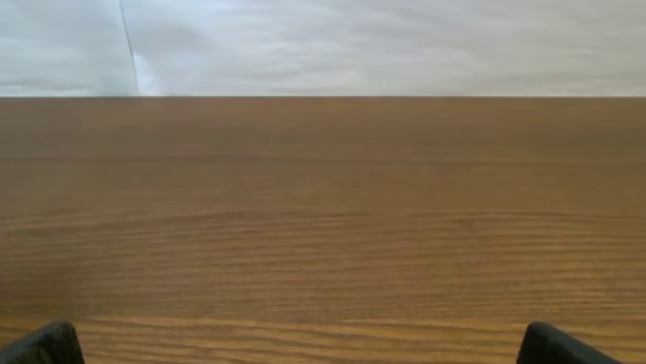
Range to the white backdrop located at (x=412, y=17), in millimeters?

562 mm

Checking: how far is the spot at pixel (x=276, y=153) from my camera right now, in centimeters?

48.7 cm

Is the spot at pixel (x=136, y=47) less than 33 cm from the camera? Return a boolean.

False

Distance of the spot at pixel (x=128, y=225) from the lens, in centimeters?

38.1 cm

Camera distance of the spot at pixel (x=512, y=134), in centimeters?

53.2 cm

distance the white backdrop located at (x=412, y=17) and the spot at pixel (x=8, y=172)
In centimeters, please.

48.1 cm

